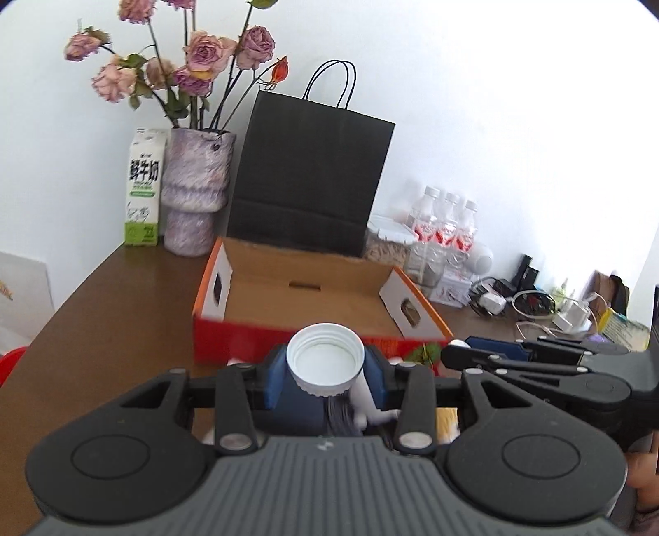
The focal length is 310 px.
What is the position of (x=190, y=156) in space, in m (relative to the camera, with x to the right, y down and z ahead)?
(-0.234, -0.207, 0.463)

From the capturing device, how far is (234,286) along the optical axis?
494mm

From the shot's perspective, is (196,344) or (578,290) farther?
(578,290)

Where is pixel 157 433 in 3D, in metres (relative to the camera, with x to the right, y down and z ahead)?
(-0.039, 0.036, 0.056)

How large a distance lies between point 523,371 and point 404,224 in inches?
21.82

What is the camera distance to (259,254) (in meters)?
0.49

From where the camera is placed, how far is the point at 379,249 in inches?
23.67

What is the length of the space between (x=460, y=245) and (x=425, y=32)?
52.1 centimetres

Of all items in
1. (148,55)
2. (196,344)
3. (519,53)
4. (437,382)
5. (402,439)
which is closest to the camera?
(402,439)

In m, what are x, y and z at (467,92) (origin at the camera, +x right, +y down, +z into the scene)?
(0.334, -0.435, 0.576)

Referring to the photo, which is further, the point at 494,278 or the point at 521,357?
the point at 494,278

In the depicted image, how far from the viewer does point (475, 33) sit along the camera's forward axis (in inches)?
19.84

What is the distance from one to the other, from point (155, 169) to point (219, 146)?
0.14 meters

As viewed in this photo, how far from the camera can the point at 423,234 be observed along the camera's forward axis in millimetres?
654

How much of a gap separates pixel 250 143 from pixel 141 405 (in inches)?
19.56

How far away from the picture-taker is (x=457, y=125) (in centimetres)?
61.3

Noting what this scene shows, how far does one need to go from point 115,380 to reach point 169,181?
14.35 inches

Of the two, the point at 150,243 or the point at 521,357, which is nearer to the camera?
the point at 521,357

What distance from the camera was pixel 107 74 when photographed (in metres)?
0.28

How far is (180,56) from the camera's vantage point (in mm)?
464

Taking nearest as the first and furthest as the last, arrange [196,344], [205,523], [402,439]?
[205,523], [402,439], [196,344]

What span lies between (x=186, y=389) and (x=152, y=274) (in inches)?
18.09

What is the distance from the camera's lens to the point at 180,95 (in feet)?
1.34
